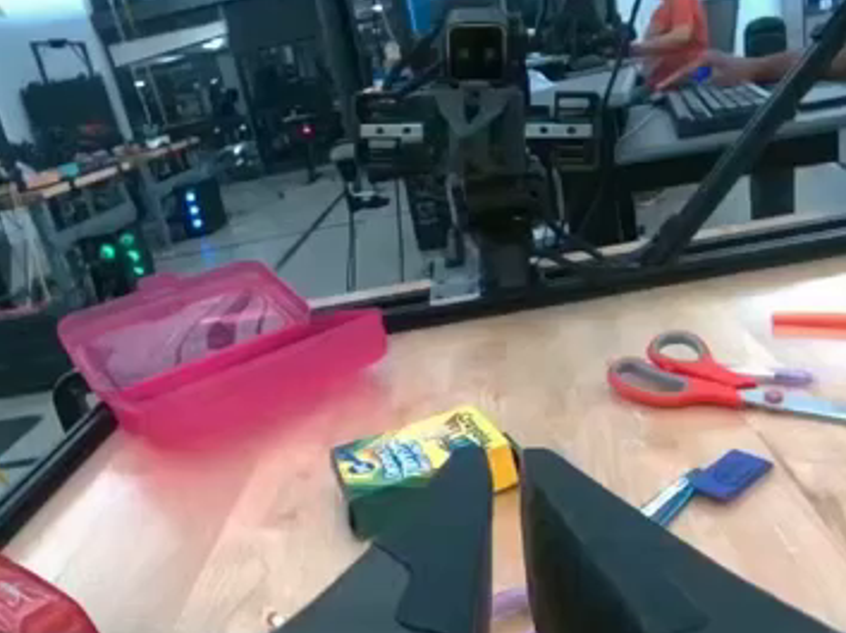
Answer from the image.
> If the wrist turned the camera toward the blue eraser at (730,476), would it be turning left or right?
right
> Suppose the blue eraser gets nudged to the right in the picture; would it end up more centred?
no
